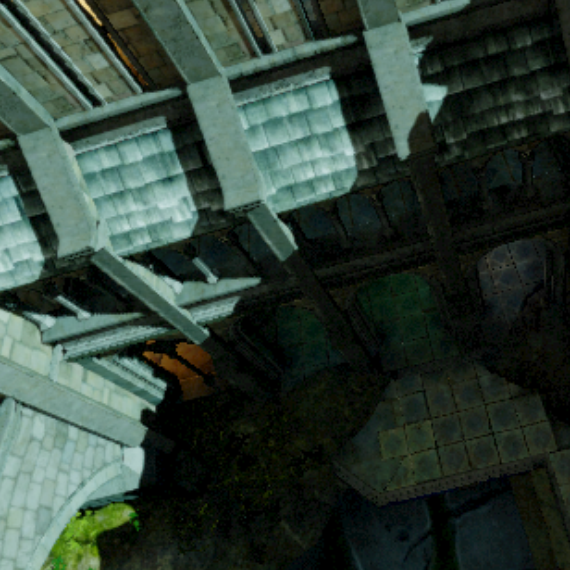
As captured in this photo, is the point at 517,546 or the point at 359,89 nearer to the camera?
the point at 359,89

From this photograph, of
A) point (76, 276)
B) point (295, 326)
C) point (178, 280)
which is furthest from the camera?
point (295, 326)

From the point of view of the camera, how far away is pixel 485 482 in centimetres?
1621

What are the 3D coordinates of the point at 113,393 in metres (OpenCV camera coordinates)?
(-4.42, 2.72, 17.64)

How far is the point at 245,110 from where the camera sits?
10.8 m

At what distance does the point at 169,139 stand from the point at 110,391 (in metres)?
8.64

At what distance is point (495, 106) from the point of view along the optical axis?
995cm

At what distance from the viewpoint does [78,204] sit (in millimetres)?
11324

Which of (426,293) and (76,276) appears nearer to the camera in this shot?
(76,276)

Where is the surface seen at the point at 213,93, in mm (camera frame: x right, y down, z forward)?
(-1188, -3357, 10152)

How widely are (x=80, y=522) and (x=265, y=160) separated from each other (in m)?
13.1

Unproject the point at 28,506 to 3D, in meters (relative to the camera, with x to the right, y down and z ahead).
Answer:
(-5.19, 4.44, 14.42)

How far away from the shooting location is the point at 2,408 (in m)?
14.4

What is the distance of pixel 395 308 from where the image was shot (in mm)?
18931

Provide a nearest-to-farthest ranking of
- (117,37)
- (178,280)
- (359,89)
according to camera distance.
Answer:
(117,37)
(359,89)
(178,280)

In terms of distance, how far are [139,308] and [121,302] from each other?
17.1 inches

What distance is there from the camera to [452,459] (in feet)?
54.6

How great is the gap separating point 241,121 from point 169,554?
12937 mm

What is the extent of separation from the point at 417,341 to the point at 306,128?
957 centimetres

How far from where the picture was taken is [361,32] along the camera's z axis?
945 cm

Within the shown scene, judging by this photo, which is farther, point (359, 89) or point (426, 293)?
point (426, 293)

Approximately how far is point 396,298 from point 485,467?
5.56 m

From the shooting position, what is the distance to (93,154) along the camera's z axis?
11565 millimetres
